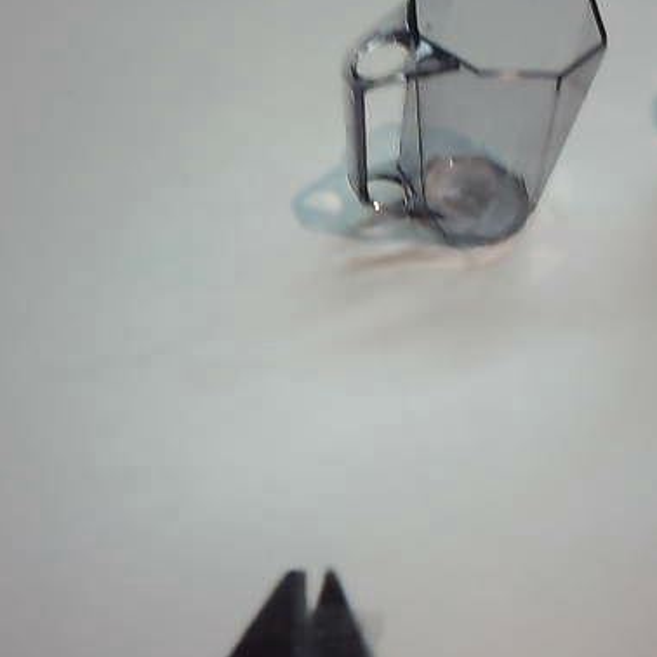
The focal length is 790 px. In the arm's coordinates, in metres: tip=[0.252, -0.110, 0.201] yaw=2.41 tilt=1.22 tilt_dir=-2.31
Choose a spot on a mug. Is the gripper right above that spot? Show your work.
Mug: at (487, 96)
Going straight down, the gripper lands: below the picture
Offset right in the picture ≈ 0.047 m
Offset up in the picture ≈ 0.223 m
Picture right, in the arm's axes = (cos(yaw), sin(yaw)) = (cos(2.41), sin(2.41)) = (-0.744, 0.668)
Picture up, in the arm's axes = (-sin(yaw), cos(yaw)) = (-0.668, -0.744)
Move = offset right * picture right + offset up * picture up = 0.047 * (-0.744, 0.668) + 0.223 * (-0.668, -0.744) = (-0.184, -0.135) m
Target = tip + move = (0.252, -0.110) + (-0.184, -0.135) = (0.068, -0.245) m
Length of the move = sqrt((-0.184)^2 + (-0.135)^2) = 0.228 m
Lined up (within 0.02 m)? 0.228 >= 0.02, so no
